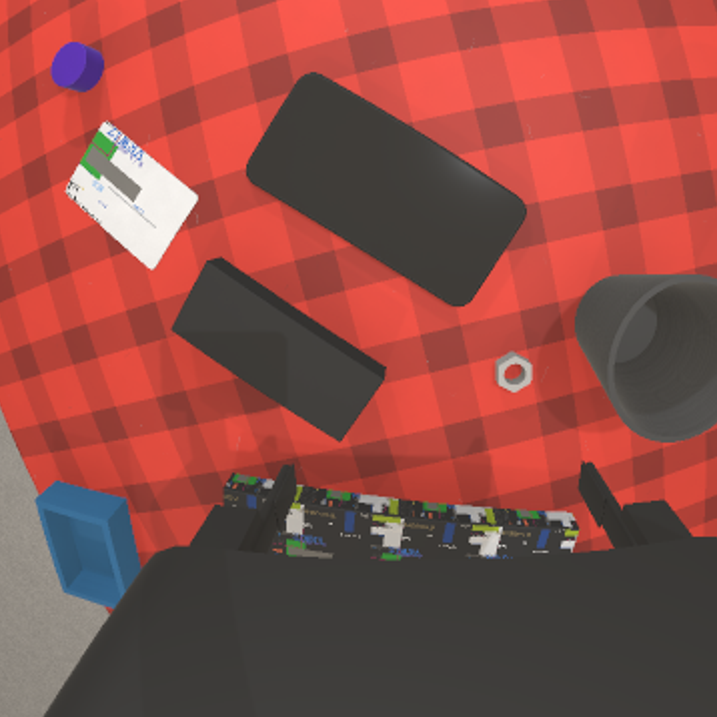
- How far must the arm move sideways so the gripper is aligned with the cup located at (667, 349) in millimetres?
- Right: 137 millimetres.
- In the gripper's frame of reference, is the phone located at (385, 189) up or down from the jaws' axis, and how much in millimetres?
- Up: 102 millimetres.
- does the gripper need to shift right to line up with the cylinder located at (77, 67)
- No.
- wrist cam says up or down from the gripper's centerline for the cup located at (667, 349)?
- Up.
